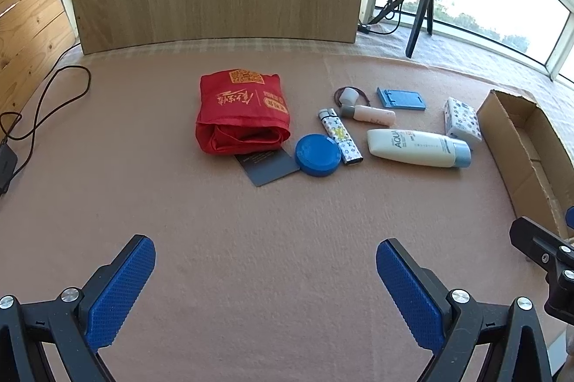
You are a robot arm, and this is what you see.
Question: In terms of the image's left and right, which way does the folded red bag located at (x=241, y=113) go to reach the white AQUA tube?
[A] left
[B] right
Answer: [B]

Question: Is the blue round tin located at (x=318, y=155) too wide relative to a 7.2 cm gripper opening?
[A] No
[B] Yes
Answer: [A]

Question: With respect to the folded red bag located at (x=241, y=113), is the patterned lighter on the right or the left as seen in the photo?
[A] left
[B] right
Answer: [B]

Question: Based on the photo, is the folded red bag located at (x=241, y=113) too wide to grip with fingers that open to 6 cm?
[A] No
[B] Yes
Answer: [B]

Question: Imagine sliding the patterned lighter located at (x=340, y=135) to where the dark card located at (x=267, y=167) is: how far left/right, up/down and forward/back does it go, by the camera's axes?
[A] 8.3 cm left; 3.5 cm up; 1.7 cm back
[B] 8.3 cm right; 3.5 cm down; 1.7 cm back
[C] 8.3 cm right; 3.5 cm up; 1.7 cm back
[D] 8.3 cm left; 3.5 cm down; 1.7 cm back
Answer: [D]

Question: left or right: which way does the blue round tin located at (x=318, y=155) go to reach the white AQUA tube?
[A] left
[B] right
Answer: [B]

